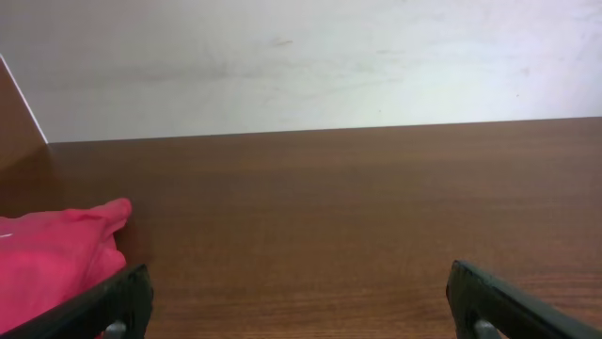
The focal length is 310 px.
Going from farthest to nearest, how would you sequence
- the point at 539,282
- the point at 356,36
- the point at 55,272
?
the point at 356,36 → the point at 539,282 → the point at 55,272

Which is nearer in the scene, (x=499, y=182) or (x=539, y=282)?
(x=539, y=282)

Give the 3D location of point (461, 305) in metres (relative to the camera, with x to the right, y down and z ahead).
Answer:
(0.046, 0.039, 0.088)

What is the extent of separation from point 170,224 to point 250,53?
0.336 meters

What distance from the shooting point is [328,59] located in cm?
56.0

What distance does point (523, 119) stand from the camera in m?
0.611

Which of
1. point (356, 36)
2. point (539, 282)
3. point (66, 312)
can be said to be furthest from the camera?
point (356, 36)

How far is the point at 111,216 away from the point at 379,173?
36.2 cm

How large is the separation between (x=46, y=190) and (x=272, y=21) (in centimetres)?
46.0

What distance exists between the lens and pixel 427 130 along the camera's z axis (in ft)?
1.948

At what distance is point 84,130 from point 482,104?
2.665ft

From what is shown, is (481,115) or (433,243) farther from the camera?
(481,115)

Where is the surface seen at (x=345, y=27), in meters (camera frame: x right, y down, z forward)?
(0.076, -0.249, 0.533)

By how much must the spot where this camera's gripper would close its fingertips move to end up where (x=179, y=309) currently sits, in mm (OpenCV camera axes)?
(-113, 94, 184)

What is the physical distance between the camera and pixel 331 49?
1.809ft

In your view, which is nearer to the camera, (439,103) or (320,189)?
(320,189)

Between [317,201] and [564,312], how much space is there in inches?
10.58

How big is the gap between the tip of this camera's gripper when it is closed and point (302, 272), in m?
0.227

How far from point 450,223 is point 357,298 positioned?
0.522ft

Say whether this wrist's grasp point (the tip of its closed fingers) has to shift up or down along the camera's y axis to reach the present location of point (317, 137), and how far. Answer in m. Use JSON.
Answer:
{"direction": "up", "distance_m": 0.096}

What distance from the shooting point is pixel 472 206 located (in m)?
0.388

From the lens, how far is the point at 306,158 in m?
0.521

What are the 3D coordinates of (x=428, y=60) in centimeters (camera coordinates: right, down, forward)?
(23.2, -20.2, 56.0)

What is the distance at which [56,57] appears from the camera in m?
0.562

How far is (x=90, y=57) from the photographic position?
1.838 ft

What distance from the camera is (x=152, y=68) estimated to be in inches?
22.37

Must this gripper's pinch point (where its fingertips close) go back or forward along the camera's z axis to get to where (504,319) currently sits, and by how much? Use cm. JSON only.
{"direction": "back", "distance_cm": 2.5}
